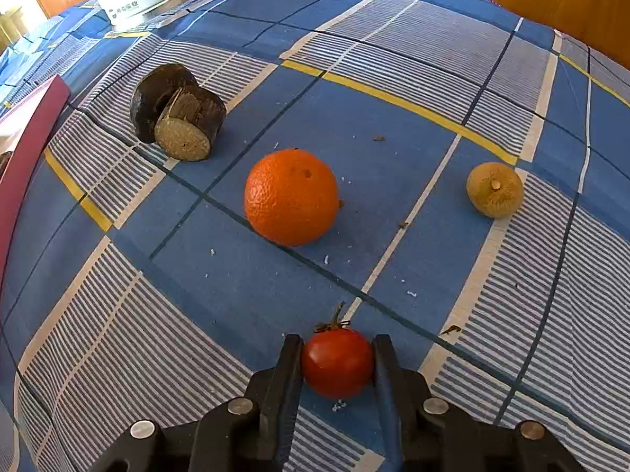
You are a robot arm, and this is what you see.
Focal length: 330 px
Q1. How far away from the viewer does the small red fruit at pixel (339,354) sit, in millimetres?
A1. 106 mm.

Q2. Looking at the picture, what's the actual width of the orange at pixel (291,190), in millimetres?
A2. 37 mm.

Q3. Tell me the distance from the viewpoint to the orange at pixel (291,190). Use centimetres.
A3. 11.8 cm.

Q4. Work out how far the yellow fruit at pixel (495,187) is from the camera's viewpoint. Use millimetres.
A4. 127 mm.

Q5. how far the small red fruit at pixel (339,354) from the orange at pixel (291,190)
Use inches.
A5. 2.4 in.

